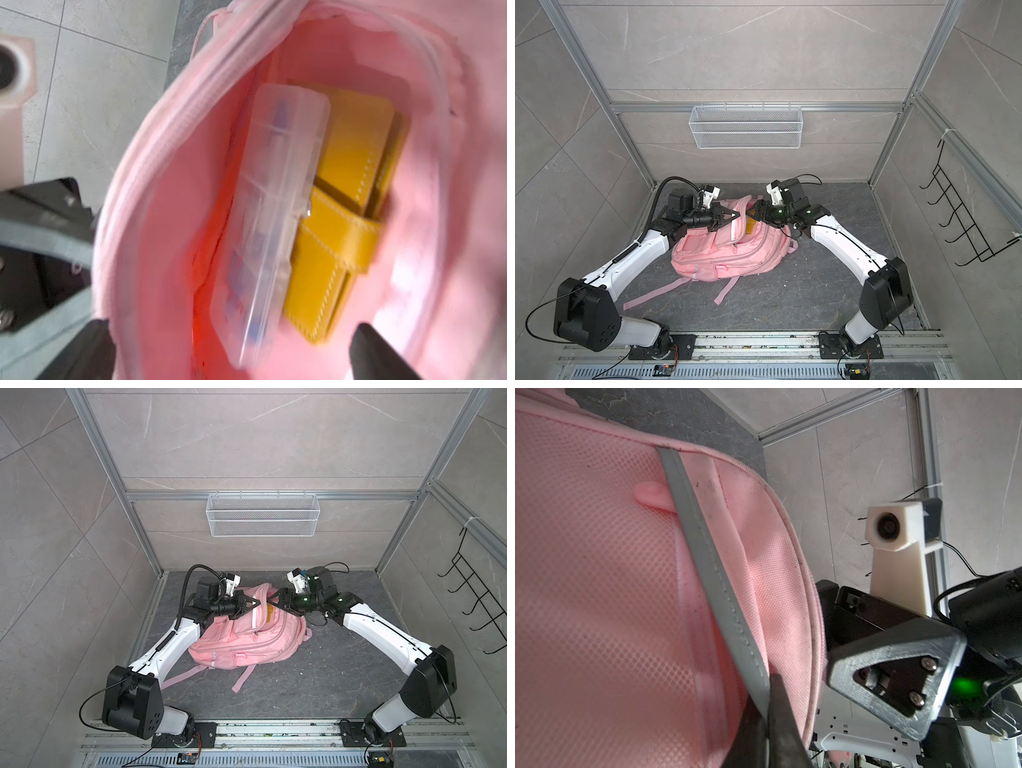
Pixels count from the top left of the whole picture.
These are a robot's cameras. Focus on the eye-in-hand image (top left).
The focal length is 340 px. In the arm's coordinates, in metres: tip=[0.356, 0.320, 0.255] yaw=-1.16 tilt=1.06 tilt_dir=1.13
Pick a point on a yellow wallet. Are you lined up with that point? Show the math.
Yellow wallet: at (347, 196)
Spot straight below the gripper: (348, 305)
Offset right in the picture ≈ 0.007 m
Offset up in the picture ≈ 0.039 m
Picture right, in the arm's axes = (cos(yaw), sin(yaw)) = (cos(-1.16), sin(-1.16)) = (0.399, -0.917)
Picture up, in the arm's axes = (-sin(yaw), cos(yaw)) = (0.917, 0.399)
Move = offset right × picture right + offset up × picture up = 0.007 × (0.399, -0.917) + 0.039 × (0.917, 0.399) = (0.039, 0.009) m
New position = tip + move = (0.356, 0.320) + (0.039, 0.009) = (0.395, 0.329) m
Length of the move = √(0.039² + 0.009²) = 0.040 m
Lined up (within 0.02 m)? 0.040 ≥ 0.02, so no
